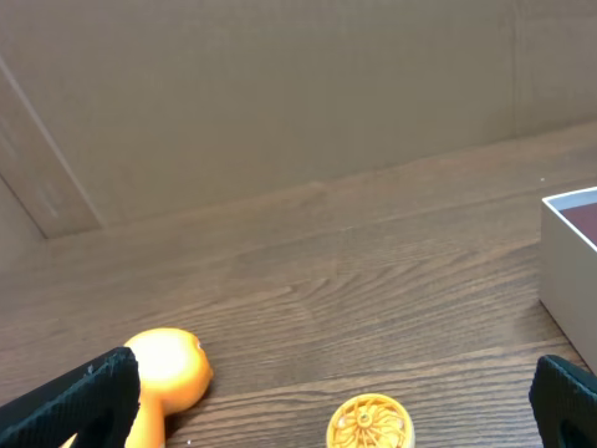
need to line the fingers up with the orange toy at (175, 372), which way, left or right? Left, I think.
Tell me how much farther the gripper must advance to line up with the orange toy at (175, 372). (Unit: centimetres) 13.5 centimetres more.
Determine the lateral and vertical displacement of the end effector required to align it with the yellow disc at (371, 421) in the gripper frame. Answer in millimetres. Shift 19 millimetres right and 135 millimetres down.
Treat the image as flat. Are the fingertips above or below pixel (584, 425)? The fingertips appear above pixel (584, 425) in the image.
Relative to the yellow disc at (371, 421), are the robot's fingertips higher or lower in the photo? The robot's fingertips are higher in the photo.
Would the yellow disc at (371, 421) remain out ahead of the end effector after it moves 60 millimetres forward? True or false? true
